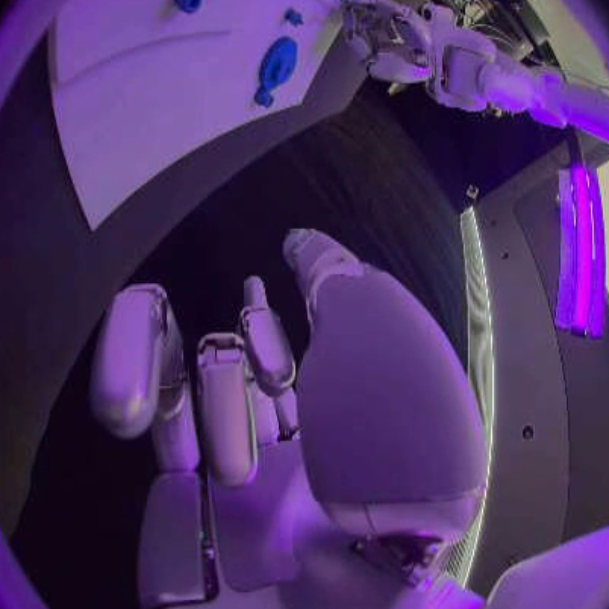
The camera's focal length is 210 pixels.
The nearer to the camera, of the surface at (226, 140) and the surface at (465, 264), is the surface at (226, 140).
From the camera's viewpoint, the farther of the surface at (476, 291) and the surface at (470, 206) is the surface at (470, 206).
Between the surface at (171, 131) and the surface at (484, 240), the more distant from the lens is the surface at (484, 240).
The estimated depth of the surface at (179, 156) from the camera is 0.18 metres.
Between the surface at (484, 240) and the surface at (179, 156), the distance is 2.83 metres.
